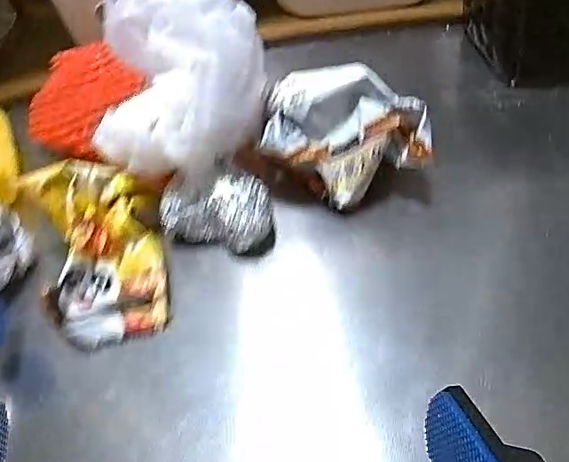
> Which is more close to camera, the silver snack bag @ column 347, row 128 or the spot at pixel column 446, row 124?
The silver snack bag @ column 347, row 128.
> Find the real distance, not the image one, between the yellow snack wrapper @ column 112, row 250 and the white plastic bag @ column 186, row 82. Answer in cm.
Roughly 8.8 centimeters.
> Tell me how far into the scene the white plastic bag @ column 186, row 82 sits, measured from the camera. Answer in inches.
Roughly 9.1 inches.
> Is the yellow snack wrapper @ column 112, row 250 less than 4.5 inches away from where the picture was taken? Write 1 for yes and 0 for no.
0
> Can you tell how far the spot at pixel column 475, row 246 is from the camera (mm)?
Roughly 258 millimeters.
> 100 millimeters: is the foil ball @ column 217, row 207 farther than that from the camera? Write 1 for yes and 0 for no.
1
